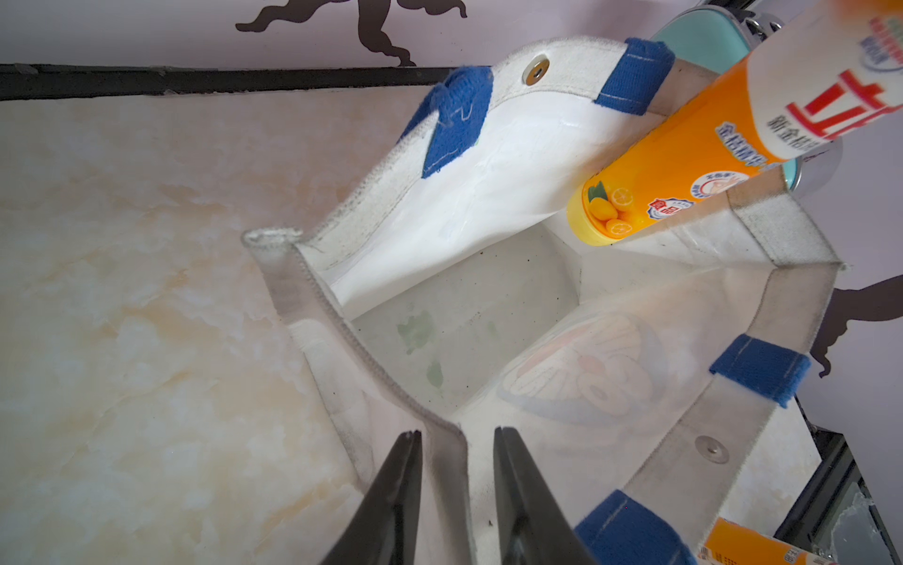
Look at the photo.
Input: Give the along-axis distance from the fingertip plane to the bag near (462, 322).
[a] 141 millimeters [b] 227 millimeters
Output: [b] 227 millimeters
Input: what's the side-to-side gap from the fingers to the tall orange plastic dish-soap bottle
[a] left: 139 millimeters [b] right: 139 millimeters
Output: [b] right: 139 millimeters
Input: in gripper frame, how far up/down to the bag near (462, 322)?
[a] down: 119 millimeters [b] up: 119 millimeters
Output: [a] down: 119 millimeters
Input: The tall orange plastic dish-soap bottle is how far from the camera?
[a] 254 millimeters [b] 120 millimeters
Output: [b] 120 millimeters
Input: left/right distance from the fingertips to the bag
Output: right: 10 millimeters
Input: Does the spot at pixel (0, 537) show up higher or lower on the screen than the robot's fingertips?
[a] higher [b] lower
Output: [b] lower
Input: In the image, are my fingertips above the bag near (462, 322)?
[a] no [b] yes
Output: [a] no
